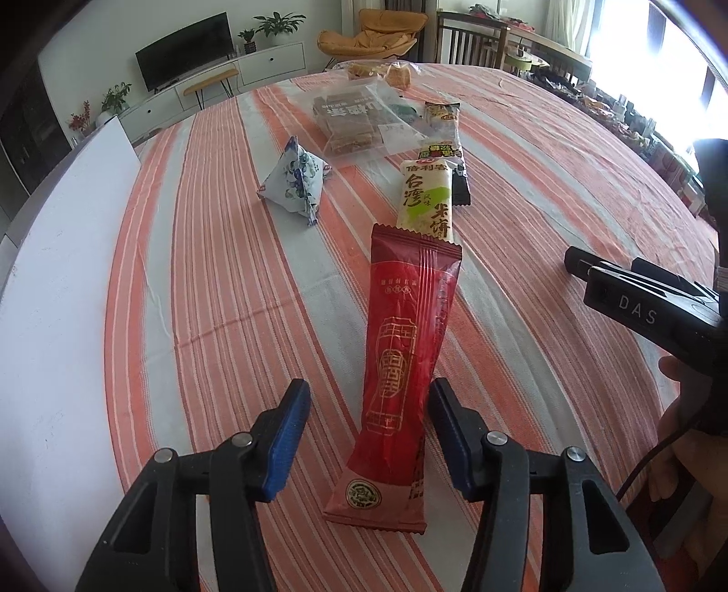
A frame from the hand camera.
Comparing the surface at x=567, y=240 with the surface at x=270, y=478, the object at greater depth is the surface at x=567, y=240.
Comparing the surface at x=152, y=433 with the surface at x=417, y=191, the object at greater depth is the surface at x=417, y=191.
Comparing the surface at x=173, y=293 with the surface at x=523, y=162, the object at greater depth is the surface at x=523, y=162.
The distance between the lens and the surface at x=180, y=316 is 0.146 metres.
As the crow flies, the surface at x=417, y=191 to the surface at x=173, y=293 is 0.173 metres.
